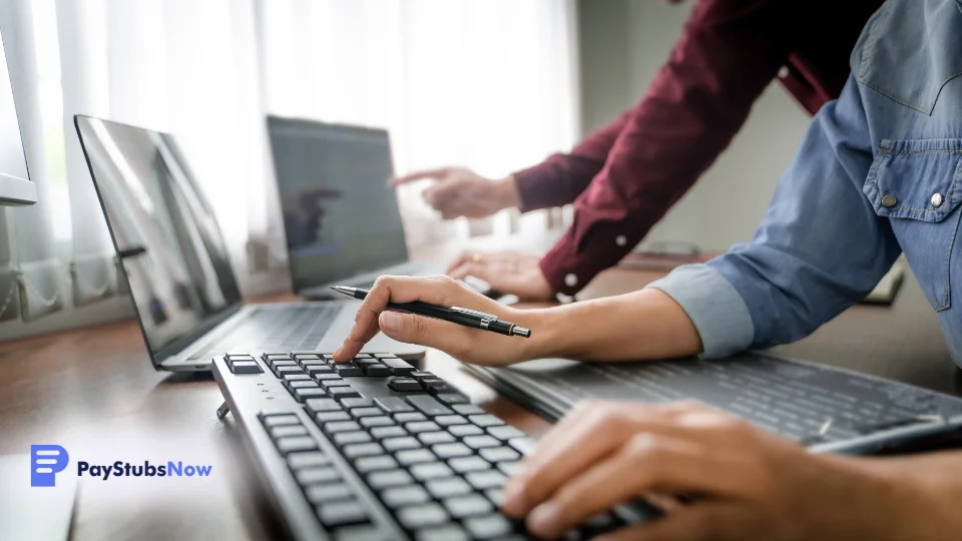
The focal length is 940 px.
The black pen at (449, 314) and the maroon sleeve at (567, 170): which one is nearer to the camera? -> The black pen is nearer.
I'd like the real length of the black pen at (449, 314), please. No need to be exact. -> 142mm or so.
Please compute the straight-line distance between the maroon sleeve at (567, 170) and the laptop keyboard at (276, 330). No need to be exact. -> Straight line: 551mm.
Depth-wise, the laptop at (191, 259) or the shirt cuff at (710, 308): which comes first? -> The shirt cuff.
wondering how long the laptop at (191, 259) is
No need to be exact. -> Roughly 355mm at its longest.
Camera-to-laptop keyboard at (276, 330) range? No need to be exact. -> 863mm.
Guess how far the rolled-up sleeve at (798, 245) is from the lens. No need to be exact. -> Its depth is about 776mm.
